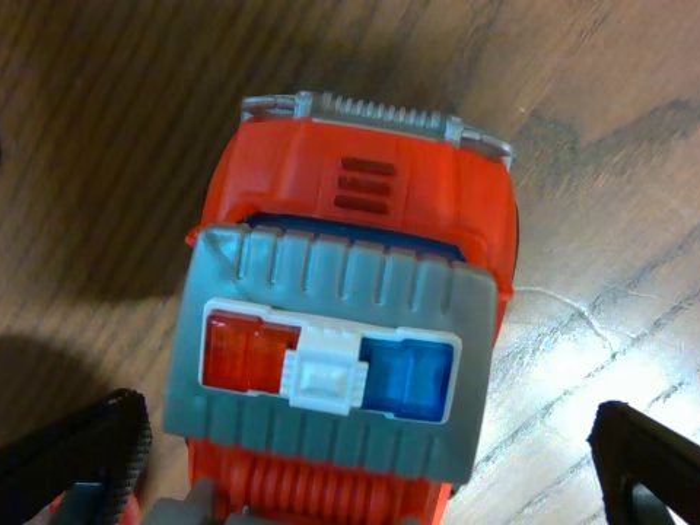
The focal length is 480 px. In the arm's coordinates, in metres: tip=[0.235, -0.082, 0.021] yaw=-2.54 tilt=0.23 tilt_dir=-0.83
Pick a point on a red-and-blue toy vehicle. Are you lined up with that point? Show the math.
Red-and-blue toy vehicle: pixel (349, 282)
Spot straight below the gripper: (365, 434)
Error right in the picture ≈ -0.002 m
Error up in the picture ≈ 0.036 m
Picture right, in the arm's axes = (cos(yaw), sin(yaw)) = (cos(-2.54), sin(-2.54)) = (-0.824, -0.566)
Picture up, in the arm's axes = (-sin(yaw), cos(yaw)) = (0.566, -0.824)
Move = error right × picture right + error up × picture up = -0.002 × (-0.824, -0.566) + 0.036 × (0.566, -0.824) = (0.022, -0.029) m
Target = tip + move = (0.235, -0.082) + (0.022, -0.029) = (0.257, -0.111) m
Length of the move = √(0.022² + (-0.029)²) = 0.036 m
Lined up (within 0.02 m)? 0.036 ≥ 0.02, so no
